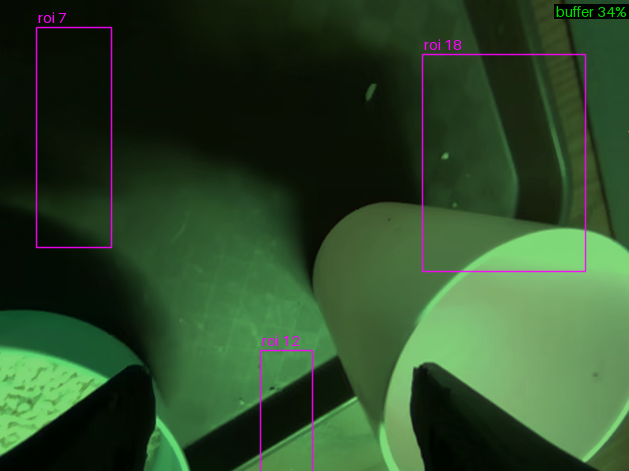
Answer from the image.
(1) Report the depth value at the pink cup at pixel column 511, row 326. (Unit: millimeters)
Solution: The pink cup at pixel column 511, row 326 sits 145mm from the camera.
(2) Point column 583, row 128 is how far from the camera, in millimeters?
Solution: In camera coordinates, point column 583, row 128 has a depth of 198mm.
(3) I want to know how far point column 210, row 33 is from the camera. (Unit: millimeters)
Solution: From the viewpoint of this photo, point column 210, row 33 is 139mm away.
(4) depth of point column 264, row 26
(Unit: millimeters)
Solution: The distance from the camera to point column 264, row 26 is 143mm.
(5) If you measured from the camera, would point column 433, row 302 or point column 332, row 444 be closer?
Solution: Between point column 332, row 444 and point column 433, row 302, the nearer to the camera turns out to be point column 433, row 302.
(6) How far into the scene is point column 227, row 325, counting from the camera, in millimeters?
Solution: The range from the camera to point column 227, row 325 is 167mm.
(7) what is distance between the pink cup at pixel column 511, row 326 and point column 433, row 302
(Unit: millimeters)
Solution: The distance separating the pink cup at pixel column 511, row 326 and point column 433, row 302 is roughly 70mm.
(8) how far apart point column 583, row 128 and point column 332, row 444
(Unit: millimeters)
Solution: The direct distance between point column 583, row 128 and point column 332, row 444 works out to 184mm.
